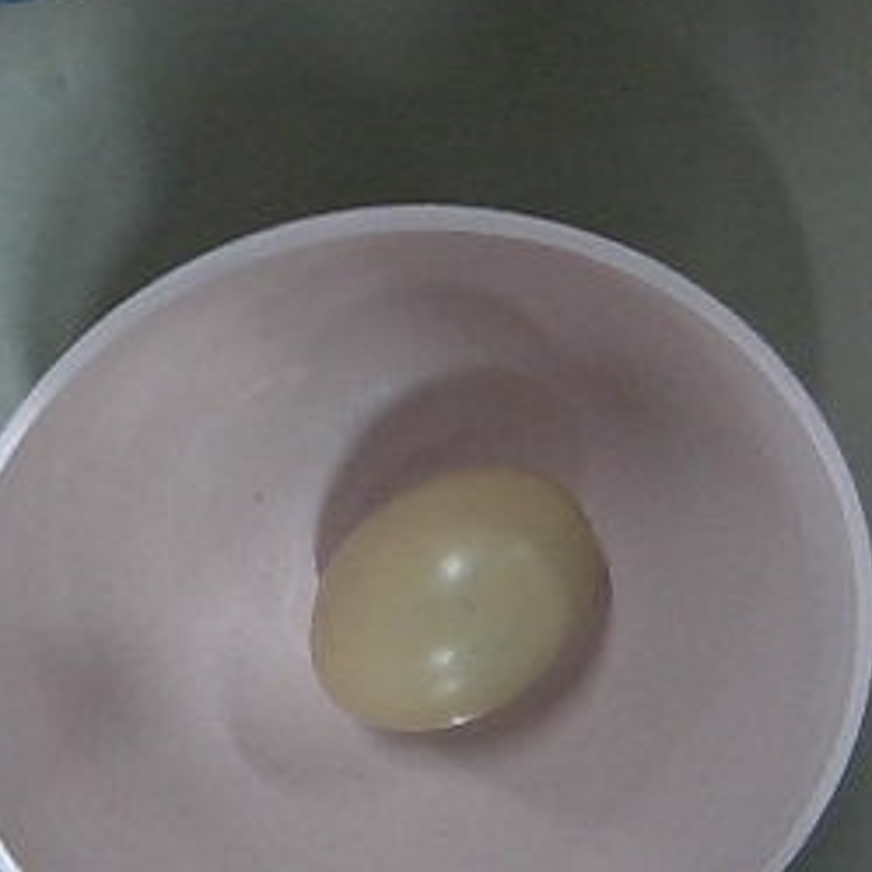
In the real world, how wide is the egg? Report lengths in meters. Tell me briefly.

Probably around 0.056 m.

